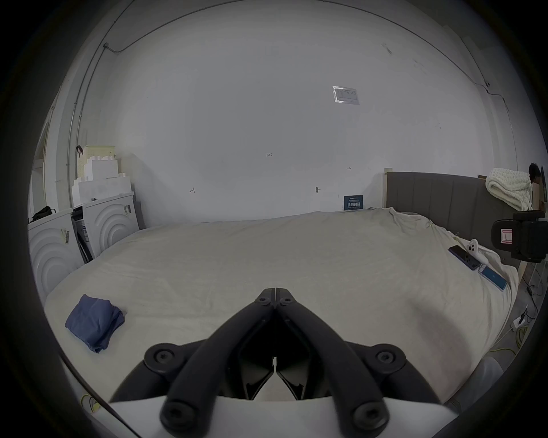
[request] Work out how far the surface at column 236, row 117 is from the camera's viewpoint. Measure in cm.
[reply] around 104 cm
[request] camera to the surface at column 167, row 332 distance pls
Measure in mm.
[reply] around 244 mm
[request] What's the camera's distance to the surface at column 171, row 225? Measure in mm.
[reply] around 1094 mm
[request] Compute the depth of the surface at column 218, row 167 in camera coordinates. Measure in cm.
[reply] around 114 cm
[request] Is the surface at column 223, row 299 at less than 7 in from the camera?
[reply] nope
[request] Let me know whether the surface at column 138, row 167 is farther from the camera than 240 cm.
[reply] nope
